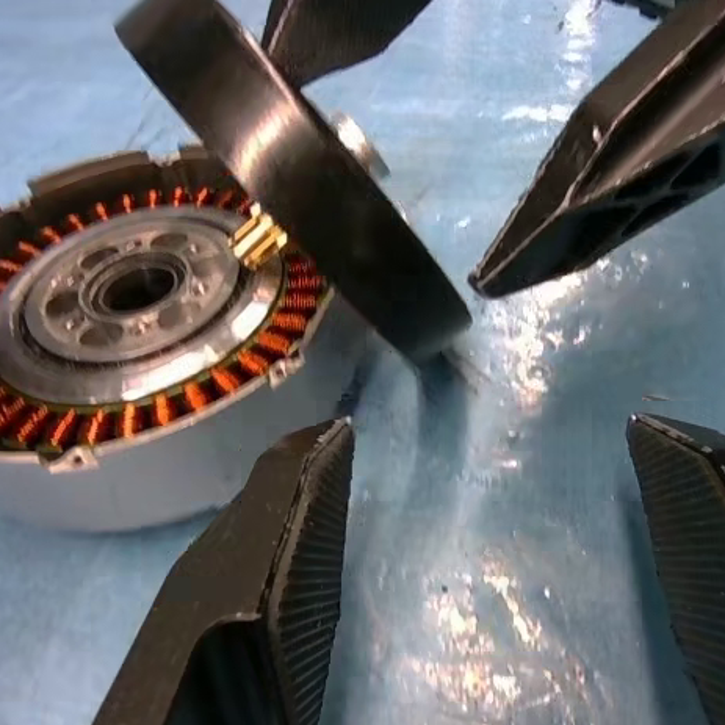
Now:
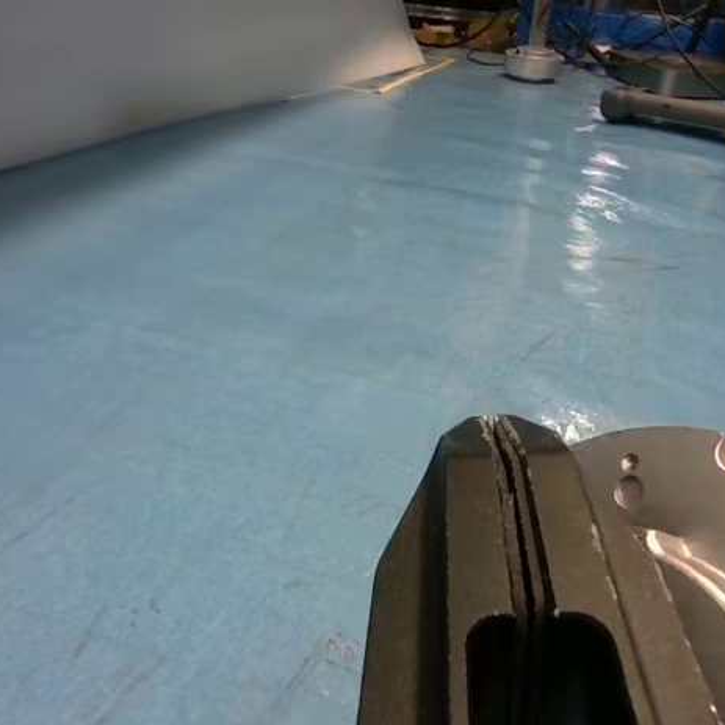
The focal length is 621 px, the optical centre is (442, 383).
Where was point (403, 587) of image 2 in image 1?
on the gripper
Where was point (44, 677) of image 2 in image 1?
out of view
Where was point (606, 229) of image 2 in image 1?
out of view
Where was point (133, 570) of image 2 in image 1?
out of view
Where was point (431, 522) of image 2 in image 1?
on the gripper
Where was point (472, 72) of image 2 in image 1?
out of view
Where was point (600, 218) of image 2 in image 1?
out of view
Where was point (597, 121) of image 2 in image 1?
out of view
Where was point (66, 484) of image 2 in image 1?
out of view
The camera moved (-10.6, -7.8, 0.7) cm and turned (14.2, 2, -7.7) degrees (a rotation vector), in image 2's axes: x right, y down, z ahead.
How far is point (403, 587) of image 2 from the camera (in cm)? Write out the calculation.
In image 1: it moves with the camera, so can't triangulate
Depth ≈ 6.7 cm
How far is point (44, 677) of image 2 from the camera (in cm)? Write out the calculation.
In image 1: out of view, so can't triangulate
Depth ≈ 16.1 cm
